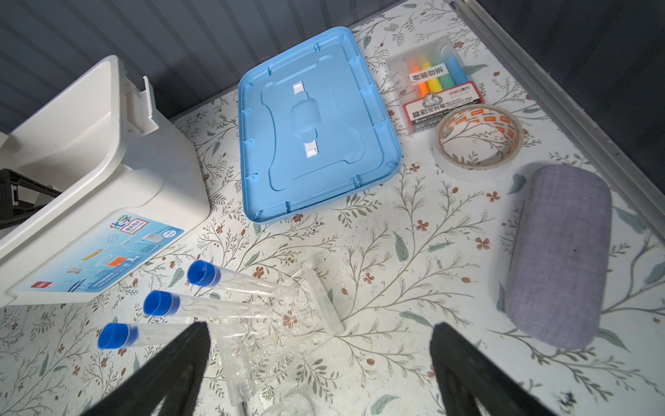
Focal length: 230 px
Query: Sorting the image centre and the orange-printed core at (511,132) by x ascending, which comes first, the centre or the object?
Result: The centre
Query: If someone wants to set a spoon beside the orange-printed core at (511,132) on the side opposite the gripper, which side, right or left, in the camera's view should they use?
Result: Right
